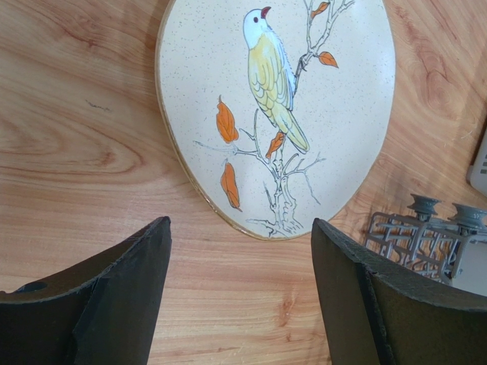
[request] How much does the wrist need to advance for the fingertips to be even with the cream bird plate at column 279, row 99?
[reply] 0.109 metres
[request] Tell me the sideways offset of the cream bird plate relative to the end effector.
[reply] Right 0.025 metres
